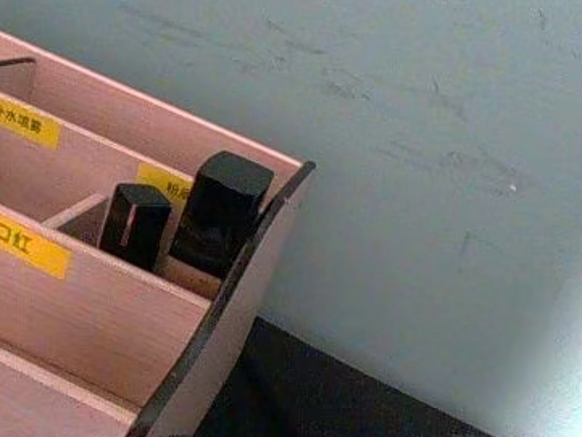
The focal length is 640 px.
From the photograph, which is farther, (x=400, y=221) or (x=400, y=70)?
(x=400, y=221)

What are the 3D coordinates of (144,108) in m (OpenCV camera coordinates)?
(-0.078, -0.058, 0.344)

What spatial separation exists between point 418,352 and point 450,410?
50 mm

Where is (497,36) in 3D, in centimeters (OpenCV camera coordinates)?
(11.5, -10.2, 36.0)

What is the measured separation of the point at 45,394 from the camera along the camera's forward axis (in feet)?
0.66

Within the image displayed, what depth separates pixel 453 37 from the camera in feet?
1.20

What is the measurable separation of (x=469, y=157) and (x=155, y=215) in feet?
0.67

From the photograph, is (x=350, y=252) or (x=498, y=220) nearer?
(x=498, y=220)

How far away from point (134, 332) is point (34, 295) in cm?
4.6

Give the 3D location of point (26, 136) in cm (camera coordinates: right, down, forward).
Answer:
(-12.7, -3.9, 30.7)

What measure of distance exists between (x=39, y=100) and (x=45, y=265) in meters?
0.14

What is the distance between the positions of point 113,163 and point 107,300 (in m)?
0.08

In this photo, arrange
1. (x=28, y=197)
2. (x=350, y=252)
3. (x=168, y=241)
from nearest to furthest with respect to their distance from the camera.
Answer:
(x=168, y=241)
(x=28, y=197)
(x=350, y=252)

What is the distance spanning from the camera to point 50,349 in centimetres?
26.8

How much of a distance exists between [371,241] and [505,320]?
100mm

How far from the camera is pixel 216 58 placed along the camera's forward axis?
1.342 ft

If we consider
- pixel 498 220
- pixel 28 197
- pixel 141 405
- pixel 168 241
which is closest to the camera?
pixel 141 405

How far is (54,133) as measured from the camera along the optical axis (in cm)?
30.3

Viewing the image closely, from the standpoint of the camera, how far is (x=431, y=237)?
40.4cm

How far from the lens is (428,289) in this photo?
41.5cm

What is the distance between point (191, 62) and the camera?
0.41 meters

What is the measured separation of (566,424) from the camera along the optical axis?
1.363 feet

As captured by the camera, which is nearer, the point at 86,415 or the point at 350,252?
the point at 86,415
